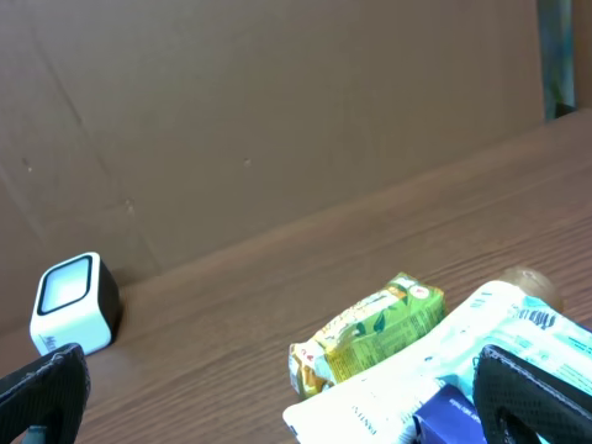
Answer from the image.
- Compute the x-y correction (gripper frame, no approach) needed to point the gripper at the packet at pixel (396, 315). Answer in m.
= right: 0.090 / down: 0.123
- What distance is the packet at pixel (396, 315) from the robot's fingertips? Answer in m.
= 0.235
